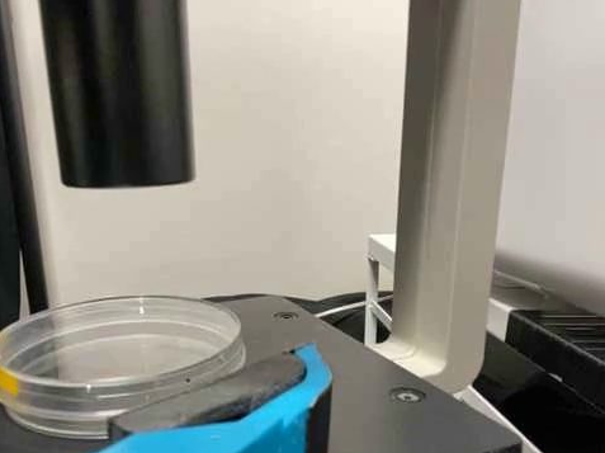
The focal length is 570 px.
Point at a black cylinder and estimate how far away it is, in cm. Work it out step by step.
Position in the image: (121, 99)
Edge pixels: (51, 94), (189, 88)
Apparent size = √((189 - 51)² + (94 - 88)²) = 138 px
Real size ≈ 4.2 cm
Depth = focal length · real size / apparent size = 570 · 4.2 / 138 = 17.3 cm
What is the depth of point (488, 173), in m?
0.221
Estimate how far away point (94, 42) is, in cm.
16.6
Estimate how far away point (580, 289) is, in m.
0.300
